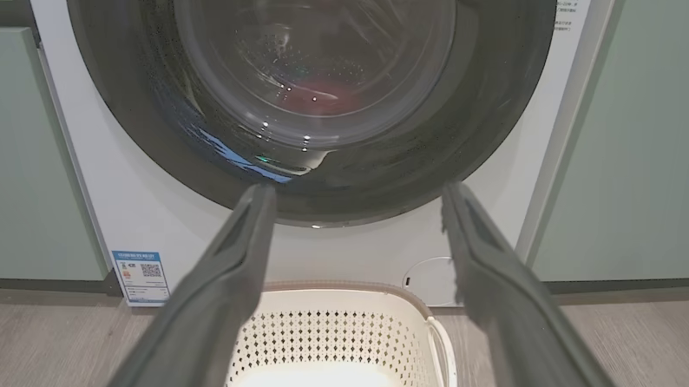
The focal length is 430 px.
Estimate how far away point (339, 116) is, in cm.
53.9
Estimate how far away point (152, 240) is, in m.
0.60
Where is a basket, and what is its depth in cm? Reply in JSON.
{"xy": [343, 345], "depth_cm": 61.6}
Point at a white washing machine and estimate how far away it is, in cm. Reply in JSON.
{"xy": [312, 1], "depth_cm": 47.0}
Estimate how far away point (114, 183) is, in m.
0.55
